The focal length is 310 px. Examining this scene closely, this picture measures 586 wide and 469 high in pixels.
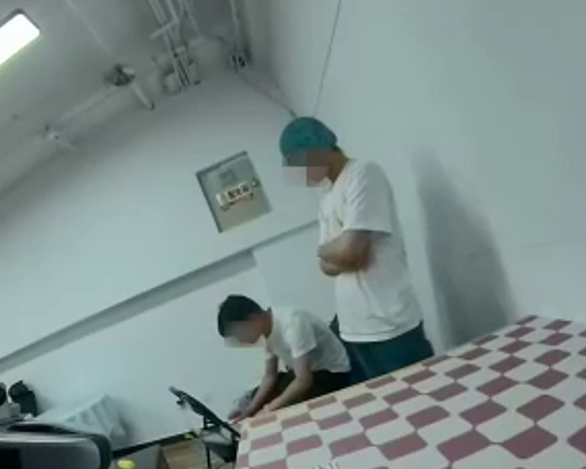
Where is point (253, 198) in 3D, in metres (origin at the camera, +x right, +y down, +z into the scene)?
(-0.322, -0.311, 2.743)

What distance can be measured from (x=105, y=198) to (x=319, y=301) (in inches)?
83.41

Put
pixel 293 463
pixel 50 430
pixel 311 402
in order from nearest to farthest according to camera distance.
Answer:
pixel 50 430
pixel 293 463
pixel 311 402

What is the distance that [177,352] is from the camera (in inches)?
95.75

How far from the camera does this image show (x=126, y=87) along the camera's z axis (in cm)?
236.5

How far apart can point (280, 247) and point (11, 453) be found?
259.7 cm

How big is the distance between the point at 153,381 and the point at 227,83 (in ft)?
9.34

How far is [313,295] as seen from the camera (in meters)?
2.65

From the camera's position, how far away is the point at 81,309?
234.4 centimetres

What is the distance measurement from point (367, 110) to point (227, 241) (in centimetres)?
150.3

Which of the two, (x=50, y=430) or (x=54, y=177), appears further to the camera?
(x=54, y=177)

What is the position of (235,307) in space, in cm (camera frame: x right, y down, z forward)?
(-28.4, 36.4, 154.7)

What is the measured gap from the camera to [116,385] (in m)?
2.28

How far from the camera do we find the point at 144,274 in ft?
8.19

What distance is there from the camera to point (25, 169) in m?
2.44

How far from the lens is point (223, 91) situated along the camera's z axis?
9.519 ft

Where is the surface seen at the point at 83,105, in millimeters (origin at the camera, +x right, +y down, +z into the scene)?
(-1672, -1234, 2338)

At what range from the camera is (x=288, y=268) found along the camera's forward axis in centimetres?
266.6

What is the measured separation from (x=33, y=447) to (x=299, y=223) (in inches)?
104.80

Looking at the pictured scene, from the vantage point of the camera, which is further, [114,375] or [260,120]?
[260,120]

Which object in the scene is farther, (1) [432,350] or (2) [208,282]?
(2) [208,282]

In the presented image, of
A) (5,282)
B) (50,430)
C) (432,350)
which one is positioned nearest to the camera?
(50,430)

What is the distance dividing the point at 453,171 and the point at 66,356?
3.19 metres
